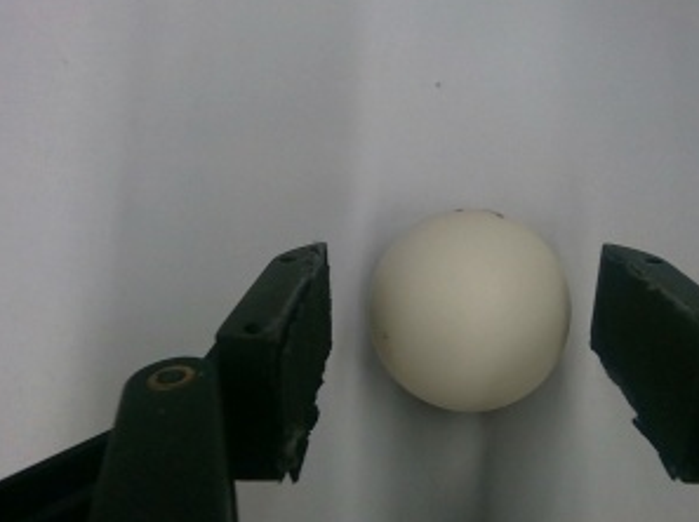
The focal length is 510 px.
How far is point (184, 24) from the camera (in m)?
0.14
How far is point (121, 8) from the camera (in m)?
0.14
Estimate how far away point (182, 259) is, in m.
0.13
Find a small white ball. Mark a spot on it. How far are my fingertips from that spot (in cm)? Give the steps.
Where the fingertips would meet: pixel (462, 283), depth ≈ 11.4 cm
Small white ball: pixel (469, 311), depth ≈ 8.7 cm
Forward = object depth − fingertip depth = 8.7 − 11.4 = -2.7 cm
Right of the fingertips ≈ -0.1 cm
Down from the fingertips ≈ 0.3 cm
Total distance = √(forward² + right² + down²) = √((-2.7)² + (-0.1)² + 0.3²) = 2.7 cm
